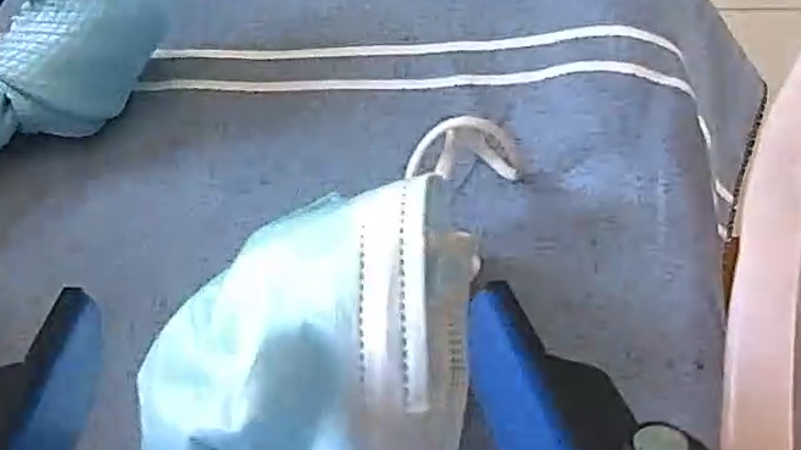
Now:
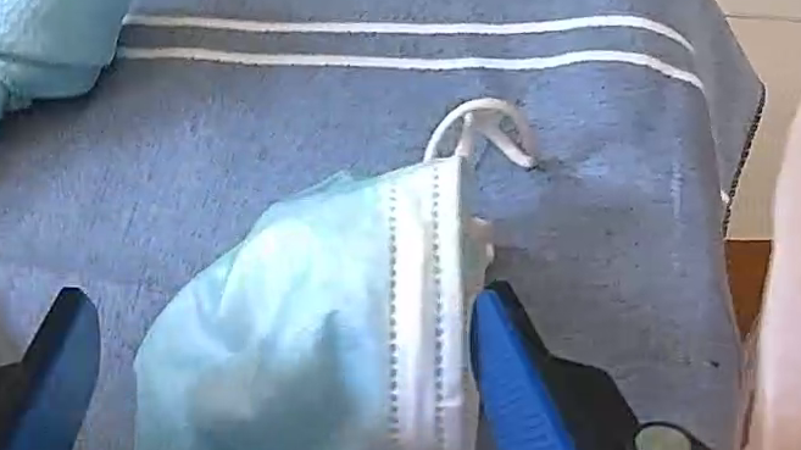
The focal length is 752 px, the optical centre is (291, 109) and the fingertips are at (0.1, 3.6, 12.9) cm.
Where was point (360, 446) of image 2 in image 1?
out of view
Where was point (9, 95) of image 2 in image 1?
[20, 124]
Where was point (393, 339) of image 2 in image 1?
[362, 349]
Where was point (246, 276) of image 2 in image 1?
[235, 294]
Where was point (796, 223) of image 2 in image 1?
[768, 224]
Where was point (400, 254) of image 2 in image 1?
[369, 269]
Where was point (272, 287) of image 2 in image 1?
[258, 304]
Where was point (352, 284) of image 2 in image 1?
[330, 299]
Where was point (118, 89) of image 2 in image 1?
[131, 123]
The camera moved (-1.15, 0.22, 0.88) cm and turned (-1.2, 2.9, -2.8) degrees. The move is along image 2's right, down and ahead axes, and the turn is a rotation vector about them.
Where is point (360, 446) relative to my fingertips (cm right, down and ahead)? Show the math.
Same point in image 1: out of view, so can't triangulate
Depth ~ 12.2 cm
Right of the camera ~ 1.2 cm
Down from the camera ~ 5.9 cm
From the fingertips = (right, down, depth) - fingertips = (1.2, 5.9, 12.2) - (0.1, 3.6, 12.9) = (1.1, 2.3, -0.7) cm
Between the fingers? no
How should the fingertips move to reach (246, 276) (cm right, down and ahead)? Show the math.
Same point in image 1: (235, 294)
Lens distortion: small
Corrected for the turn = (235, 294) rotated by (1.2, -2.9, 2.8) degrees = (188, 274)
Parallax in x = 188 - 246 = -58 px
Pixels from centre = 188 - 291 = -103 px
Depth = (focal length * move right - pixels from centre * move ahead) / parallax = (752 * (-1.15) - (-103) * 0.88) / (-58) = (-864.8 - (-90.64)) / (-58) = -774.16 / (-58) = 13.3 cm
Right of the camera = (x - centre x) * depth / focal length = (246 - 291) * 13.3 / 752 = -0.8 cm
Down from the camera = (y - centre y) * depth / focal length = (276 - 109) * 13.3 / 752 = 3.0 cm
From the fingertips = (right, down, depth) - fingertips = (-0.8, 3.0, 13.3) - (0.1, 3.6, 12.9) = (-0.9, -0.6, 0.4) cm
Between the fingers? maybe
